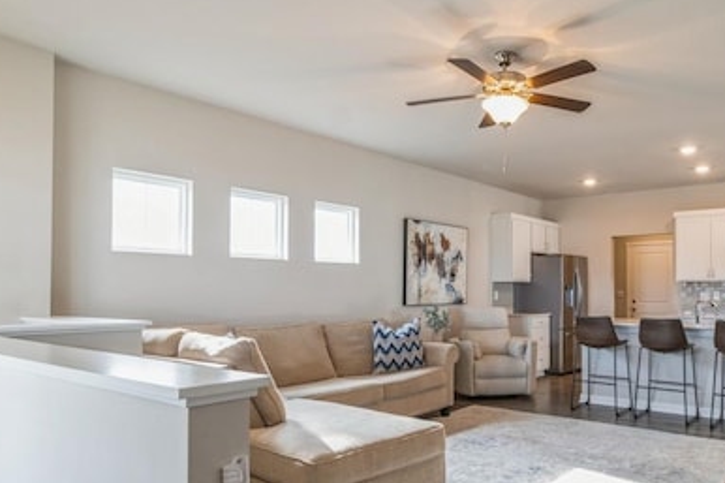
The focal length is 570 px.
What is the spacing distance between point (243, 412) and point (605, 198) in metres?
7.75

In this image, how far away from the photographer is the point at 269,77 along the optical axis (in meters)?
4.08

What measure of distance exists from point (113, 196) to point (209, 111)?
1011mm

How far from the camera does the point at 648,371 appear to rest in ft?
17.3

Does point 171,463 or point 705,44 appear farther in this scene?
point 705,44

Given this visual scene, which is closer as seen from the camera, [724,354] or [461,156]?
[724,354]

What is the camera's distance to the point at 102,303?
13.5 ft

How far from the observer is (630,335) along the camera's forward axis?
17.8ft

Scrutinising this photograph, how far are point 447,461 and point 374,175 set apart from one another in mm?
3179

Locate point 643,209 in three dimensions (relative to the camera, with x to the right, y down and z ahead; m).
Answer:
(3.93, -0.45, 7.53)

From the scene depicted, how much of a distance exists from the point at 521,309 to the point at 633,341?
234 cm

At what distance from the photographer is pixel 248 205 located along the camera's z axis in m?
5.12

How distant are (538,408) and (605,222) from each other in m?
3.64

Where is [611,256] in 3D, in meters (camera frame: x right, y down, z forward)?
(3.62, 0.21, 7.82)

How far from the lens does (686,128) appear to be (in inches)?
183

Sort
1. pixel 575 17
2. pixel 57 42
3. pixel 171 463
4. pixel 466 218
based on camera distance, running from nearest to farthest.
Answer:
pixel 171 463, pixel 575 17, pixel 57 42, pixel 466 218

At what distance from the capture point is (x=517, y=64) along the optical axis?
136 inches

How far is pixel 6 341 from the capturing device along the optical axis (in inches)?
84.7

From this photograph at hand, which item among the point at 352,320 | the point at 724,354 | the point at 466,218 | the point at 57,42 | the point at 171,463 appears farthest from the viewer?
the point at 466,218

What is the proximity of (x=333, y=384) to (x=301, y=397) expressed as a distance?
53 cm

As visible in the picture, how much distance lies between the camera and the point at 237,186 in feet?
16.2

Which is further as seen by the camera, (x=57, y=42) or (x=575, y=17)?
(x=57, y=42)

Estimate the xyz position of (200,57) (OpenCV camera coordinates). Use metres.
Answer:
(-0.95, -1.10, 3.79)
